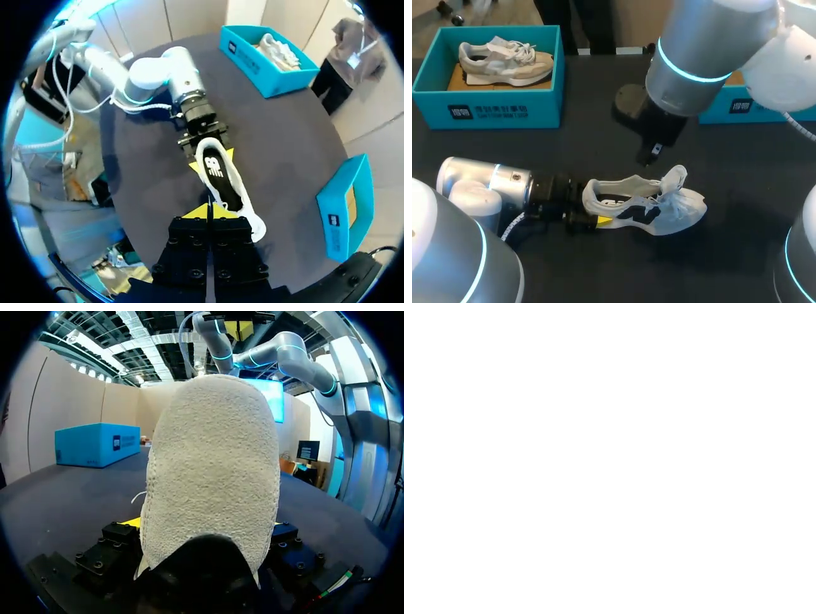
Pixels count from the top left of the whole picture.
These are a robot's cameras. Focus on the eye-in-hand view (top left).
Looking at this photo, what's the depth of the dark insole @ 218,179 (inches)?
Maybe 12.9 inches.

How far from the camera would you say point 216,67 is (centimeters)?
About 46.9 centimeters from the camera.

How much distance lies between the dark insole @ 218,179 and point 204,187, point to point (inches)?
About 2.4 inches apart.

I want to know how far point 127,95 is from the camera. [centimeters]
Looks like 28.1 centimeters.

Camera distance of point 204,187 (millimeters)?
I'd estimate 362 millimeters.

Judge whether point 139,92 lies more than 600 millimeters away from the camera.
no

